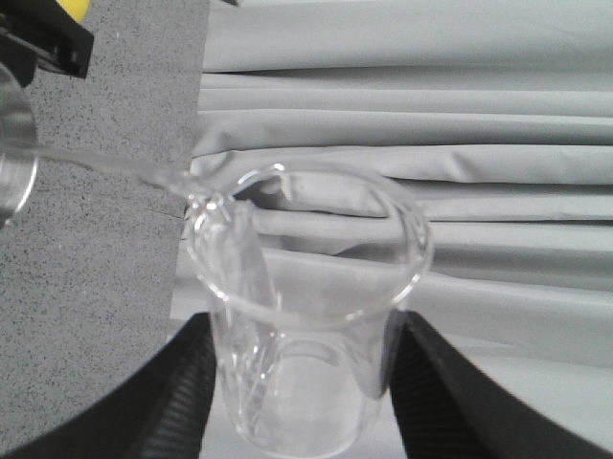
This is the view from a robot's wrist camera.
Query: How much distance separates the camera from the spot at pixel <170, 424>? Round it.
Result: About 8 cm.
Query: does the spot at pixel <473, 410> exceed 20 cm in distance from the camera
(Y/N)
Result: N
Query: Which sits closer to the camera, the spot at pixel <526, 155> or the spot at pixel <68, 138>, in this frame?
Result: Should be the spot at pixel <68, 138>.
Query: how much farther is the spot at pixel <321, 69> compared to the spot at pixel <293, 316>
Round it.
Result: 55 cm.
